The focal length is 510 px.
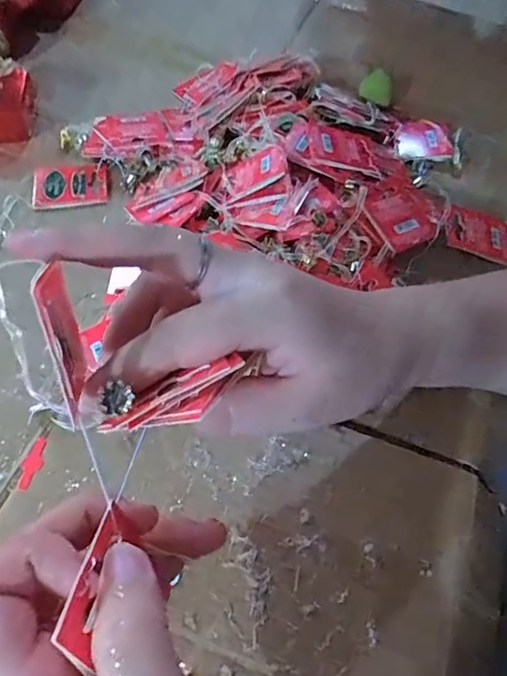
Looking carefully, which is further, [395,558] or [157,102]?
[157,102]

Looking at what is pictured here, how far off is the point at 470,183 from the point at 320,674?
15.77 inches

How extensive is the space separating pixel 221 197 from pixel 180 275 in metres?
0.204

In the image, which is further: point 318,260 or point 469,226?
point 469,226

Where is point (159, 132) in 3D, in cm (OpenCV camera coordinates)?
(-8.1, -17.7, 43.7)

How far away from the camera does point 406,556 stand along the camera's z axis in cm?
28.9

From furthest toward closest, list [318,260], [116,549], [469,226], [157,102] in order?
[157,102], [469,226], [318,260], [116,549]

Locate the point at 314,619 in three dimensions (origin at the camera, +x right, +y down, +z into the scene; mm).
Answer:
(32, 148, 267)

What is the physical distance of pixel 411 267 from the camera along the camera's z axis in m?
0.394

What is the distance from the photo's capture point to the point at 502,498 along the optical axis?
0.423m

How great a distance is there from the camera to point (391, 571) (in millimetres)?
283

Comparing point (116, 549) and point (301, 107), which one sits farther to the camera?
point (301, 107)

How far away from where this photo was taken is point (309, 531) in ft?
0.955

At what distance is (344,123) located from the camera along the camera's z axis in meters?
0.442

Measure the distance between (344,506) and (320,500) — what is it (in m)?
0.015

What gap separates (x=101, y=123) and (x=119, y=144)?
0.151 feet

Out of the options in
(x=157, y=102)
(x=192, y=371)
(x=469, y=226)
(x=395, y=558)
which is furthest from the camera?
(x=157, y=102)

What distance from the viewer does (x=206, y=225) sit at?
0.379 metres

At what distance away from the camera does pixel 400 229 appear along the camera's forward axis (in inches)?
14.79

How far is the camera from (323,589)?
27.6 cm

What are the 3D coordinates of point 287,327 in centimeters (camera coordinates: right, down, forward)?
(1.3, -0.4, 18.6)

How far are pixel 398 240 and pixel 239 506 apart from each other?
0.715 feet

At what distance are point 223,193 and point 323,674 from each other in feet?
1.015
